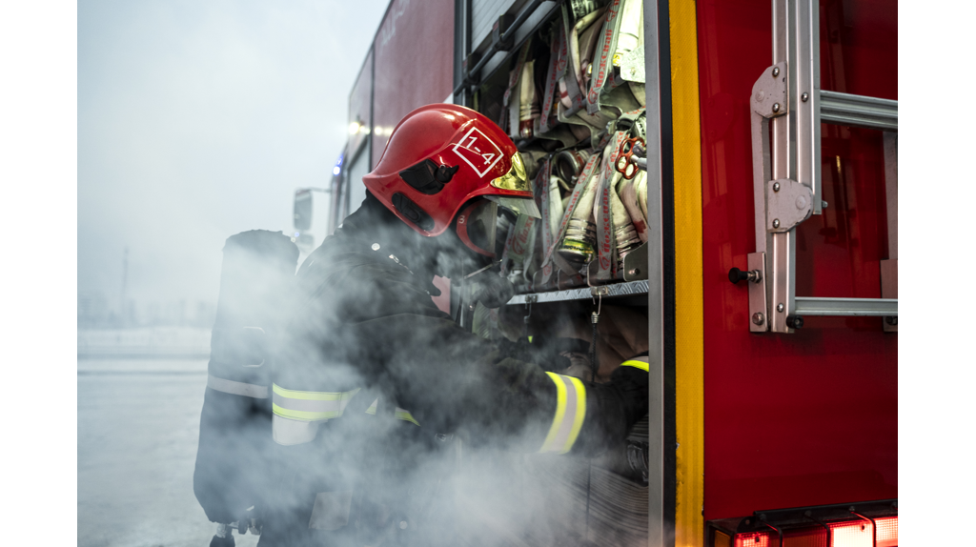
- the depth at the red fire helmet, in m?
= 1.310
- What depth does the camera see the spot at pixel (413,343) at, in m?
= 1.018
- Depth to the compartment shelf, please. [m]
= 1.394
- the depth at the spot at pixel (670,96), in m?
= 0.938
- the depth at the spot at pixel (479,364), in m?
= 1.011
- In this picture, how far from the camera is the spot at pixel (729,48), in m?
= 0.951
